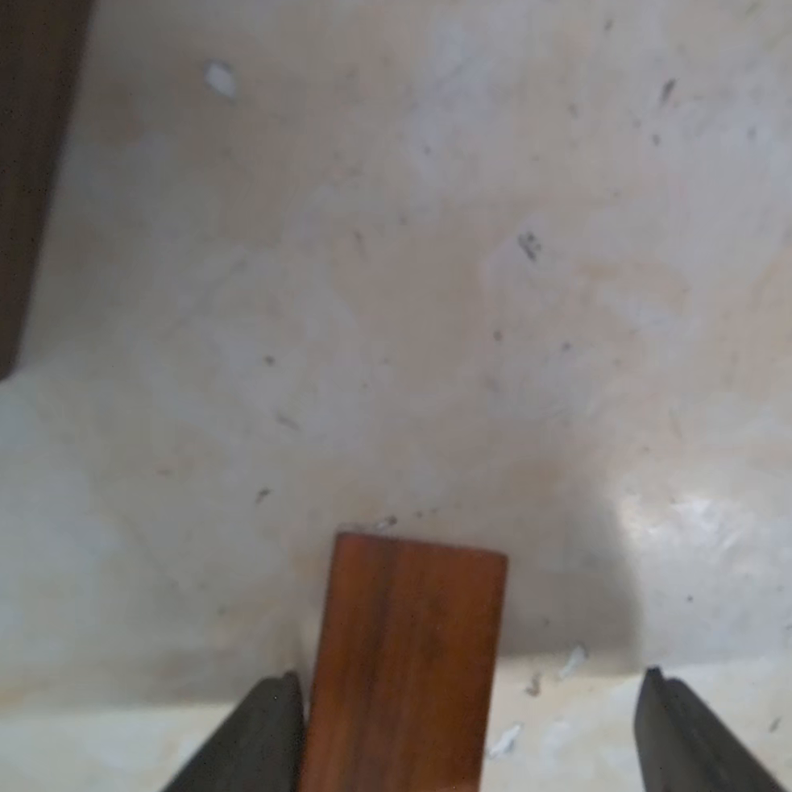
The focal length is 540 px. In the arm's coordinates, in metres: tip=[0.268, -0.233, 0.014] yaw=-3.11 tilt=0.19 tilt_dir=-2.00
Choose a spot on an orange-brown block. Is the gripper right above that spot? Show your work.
Orange-brown block: pixel (404, 697)
Where the gripper would land: (455, 695)
Offset right in the image ≈ -0.008 m
Offset up in the image ≈ 0.006 m
Image right, in the arm's axes = (cos(yaw), sin(yaw)) = (cos(-3.11), sin(-3.11)) = (-1.000, -0.032)
Image up, in the arm's axes = (-sin(yaw), cos(yaw)) = (0.032, -1.000)
Move = offset right × image right + offset up × image up = -0.008 × (-1.000, -0.032) + 0.006 × (0.032, -1.000) = (0.008, -0.006) m
Target = tip + move = (0.268, -0.233) + (0.008, -0.006) = (0.276, -0.239) m
Distance to move = √(0.008² + (-0.006)²) = 0.010 m
Lined up (within 0.02 m)? 0.010 < 0.02, so yes
